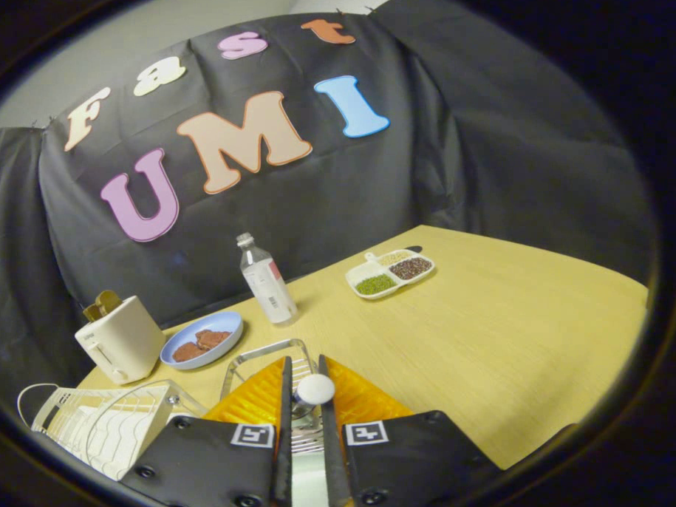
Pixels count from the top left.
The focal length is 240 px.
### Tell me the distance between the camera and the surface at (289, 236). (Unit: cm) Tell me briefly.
Roughly 74.8 centimetres.

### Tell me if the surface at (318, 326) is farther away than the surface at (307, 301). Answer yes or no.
No.

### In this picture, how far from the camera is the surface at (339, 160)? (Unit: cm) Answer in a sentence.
The camera is 71.4 centimetres from the surface at (339, 160).

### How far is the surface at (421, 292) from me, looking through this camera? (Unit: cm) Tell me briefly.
Looks like 37.4 centimetres.

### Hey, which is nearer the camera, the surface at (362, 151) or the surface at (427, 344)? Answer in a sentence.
The surface at (427, 344) is closer.

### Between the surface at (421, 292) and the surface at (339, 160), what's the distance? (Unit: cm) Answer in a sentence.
My estimate is 54.4 centimetres.

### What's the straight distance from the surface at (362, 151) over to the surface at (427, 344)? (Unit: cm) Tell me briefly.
About 67.8 centimetres.

